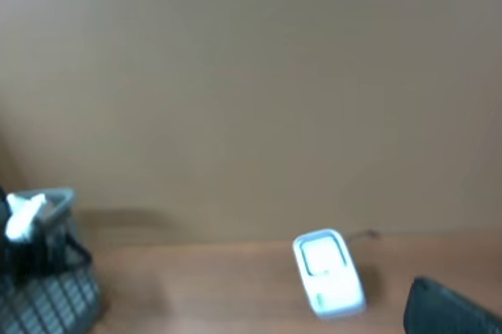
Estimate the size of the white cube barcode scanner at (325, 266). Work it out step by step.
True size ≈ 15.0 cm
Opposite edges: (315, 232), (342, 316)
Size in pixels = √((342 − 315)² + (316 − 232)²) = 88 px
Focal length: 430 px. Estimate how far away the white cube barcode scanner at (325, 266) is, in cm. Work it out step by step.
Distance = focal length × true size / size in pixels = 430 × 15.0 / 88 = 73.3 cm
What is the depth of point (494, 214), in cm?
76.6
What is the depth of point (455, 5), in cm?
64.5
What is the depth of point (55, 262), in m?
0.62
